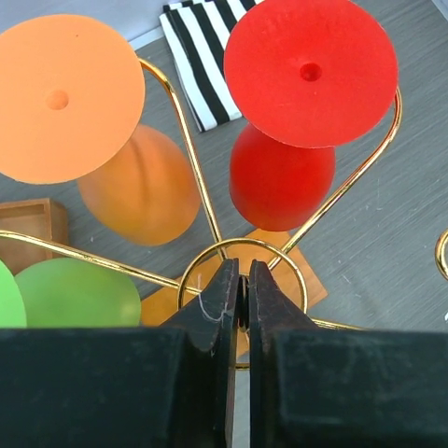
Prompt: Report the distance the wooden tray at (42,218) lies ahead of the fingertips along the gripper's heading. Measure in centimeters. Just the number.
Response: 22

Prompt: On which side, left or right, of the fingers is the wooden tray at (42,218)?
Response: left

